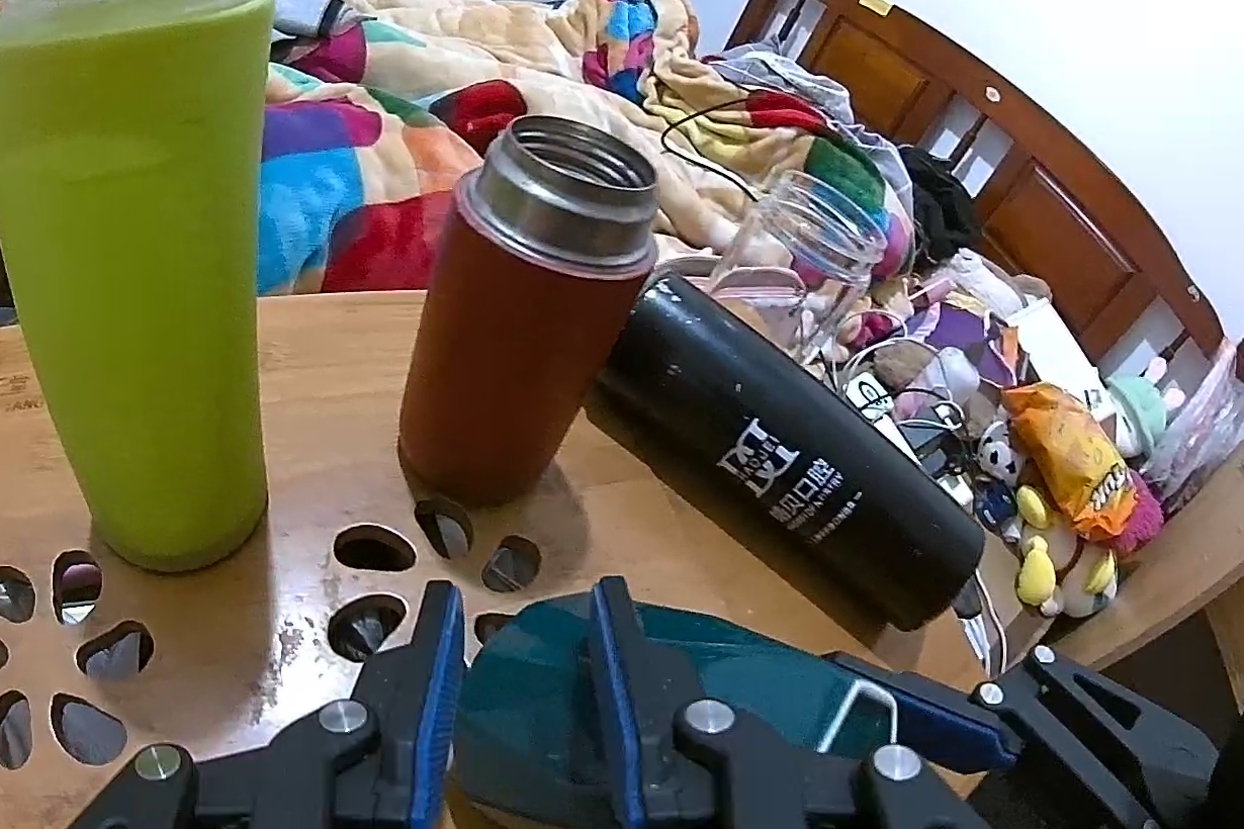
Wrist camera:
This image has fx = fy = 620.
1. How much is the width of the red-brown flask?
5.6 cm.
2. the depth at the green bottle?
6.5 cm.
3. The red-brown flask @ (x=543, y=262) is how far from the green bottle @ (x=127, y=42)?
10.8 cm.
